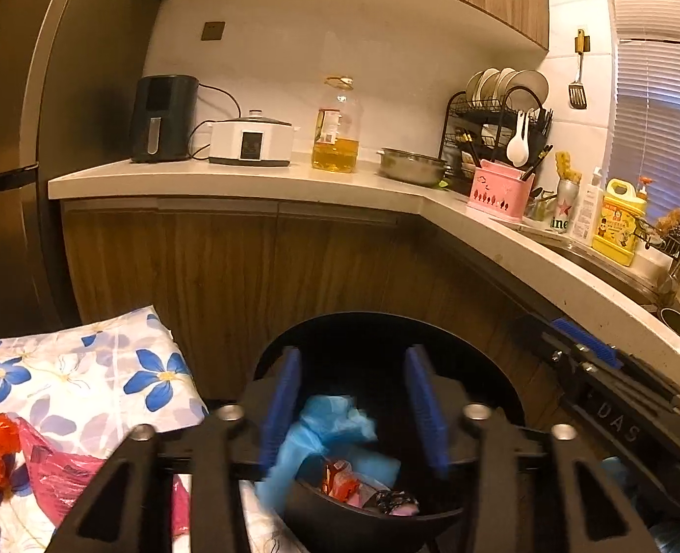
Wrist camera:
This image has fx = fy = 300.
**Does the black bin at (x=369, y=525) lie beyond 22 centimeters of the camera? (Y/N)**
N

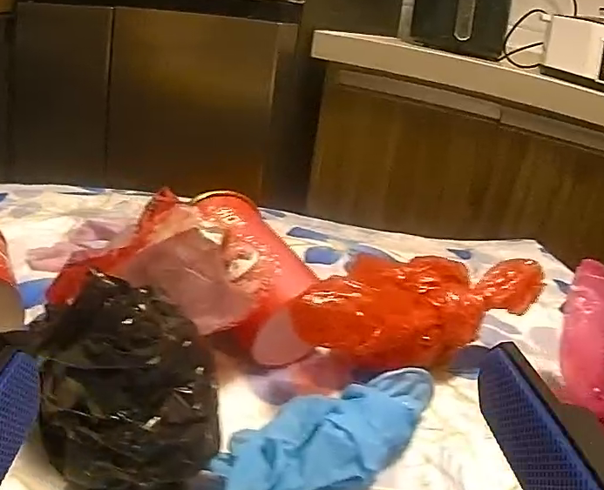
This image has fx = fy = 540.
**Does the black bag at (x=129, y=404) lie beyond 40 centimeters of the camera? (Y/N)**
N

